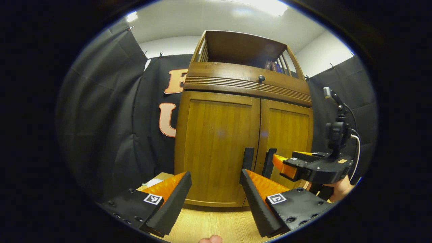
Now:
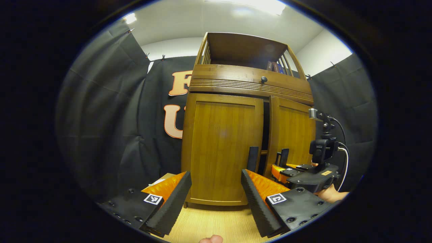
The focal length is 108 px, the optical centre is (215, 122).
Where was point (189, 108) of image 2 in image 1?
[183, 106]
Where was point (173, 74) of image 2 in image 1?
[170, 72]
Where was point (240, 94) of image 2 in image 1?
[236, 93]
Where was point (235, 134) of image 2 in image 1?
[230, 134]
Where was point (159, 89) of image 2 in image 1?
[155, 87]
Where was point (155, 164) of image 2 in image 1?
[150, 163]
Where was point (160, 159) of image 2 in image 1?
[155, 158]
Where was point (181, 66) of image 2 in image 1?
[177, 65]
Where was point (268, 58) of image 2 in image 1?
[266, 58]
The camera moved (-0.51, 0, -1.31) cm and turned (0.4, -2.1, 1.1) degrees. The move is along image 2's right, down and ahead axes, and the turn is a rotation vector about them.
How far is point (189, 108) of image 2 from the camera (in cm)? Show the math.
Match in image 1: (183, 106)
Lens distortion: small
Corrected for the turn = (183, 106) rotated by (-0.4, 2.1, -1.1) degrees = (187, 108)
Parallax in x = 187 - 189 = -2 px, too small to triangulate
Estimated depth ~ 36.2 cm
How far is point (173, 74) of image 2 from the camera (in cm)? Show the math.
Match in image 1: (170, 72)
Lens distortion: too large to triangulate
Estimated depth ~ 94.4 cm
